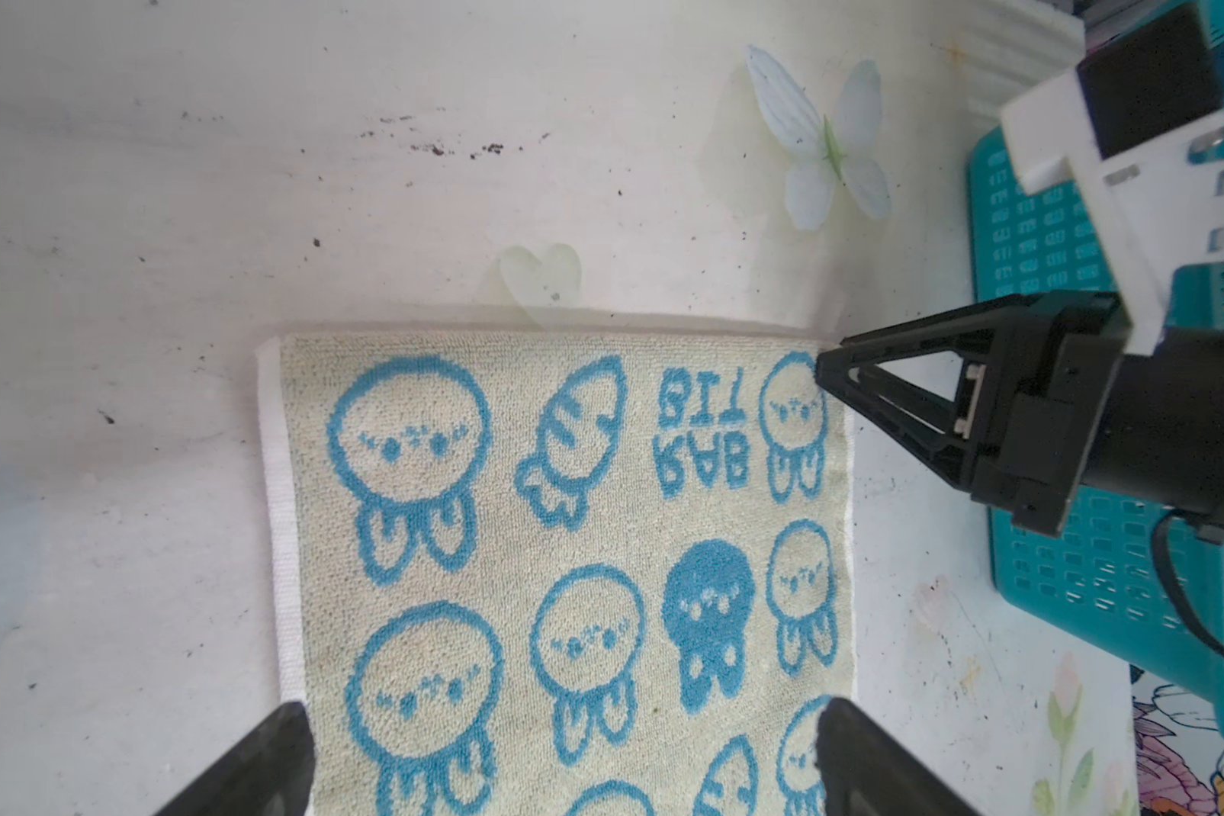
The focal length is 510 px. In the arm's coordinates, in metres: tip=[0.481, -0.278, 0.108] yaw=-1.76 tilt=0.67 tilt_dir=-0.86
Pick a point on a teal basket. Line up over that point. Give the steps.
Teal basket: at (1082, 579)
Where the gripper would land: (444, 612)
Offset right in the image ≈ 0.351 m
Offset up in the image ≈ -0.016 m (measured in the arm's xy plane; from this camera angle, the point appears above the landing spot)
Image right, in the arm's axes = (cos(yaw), sin(yaw)) = (cos(-1.76), sin(-1.76)) = (-0.188, -0.982)
Image up, in the arm's axes = (-sin(yaw), cos(yaw)) = (0.982, -0.188)
Move = offset right * image right + offset up * image up = 0.351 * (-0.188, -0.982) + (-0.016) * (0.982, -0.188) = (-0.082, -0.342) m
Target = tip + move = (0.481, -0.278) + (-0.082, -0.342) = (0.399, -0.620) m
Distance to move = sqrt((-0.082)^2 + (-0.342)^2) = 0.352 m
Lined up already (within 0.02 m)? 0.352 >= 0.02, so no
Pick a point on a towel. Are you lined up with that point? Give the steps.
Towel: at (563, 512)
Where the gripper would land: (444, 612)
Offset right in the image ≈ 0.045 m
Offset up in the image ≈ 0.030 m
Image right, in the arm's axes = (cos(yaw), sin(yaw)) = (cos(-1.76), sin(-1.76)) = (-0.188, -0.982)
Image up, in the arm's axes = (-sin(yaw), cos(yaw)) = (0.982, -0.188)
Move = offset right * image right + offset up * image up = 0.045 * (-0.188, -0.982) + 0.030 * (0.982, -0.188) = (0.021, -0.050) m
Target = tip + move = (0.481, -0.278) + (0.021, -0.050) = (0.502, -0.328) m
Distance to move = sqrt(0.021^2 + (-0.050)^2) = 0.054 m
Lined up (within 0.02 m)? 0.054 >= 0.02, so no
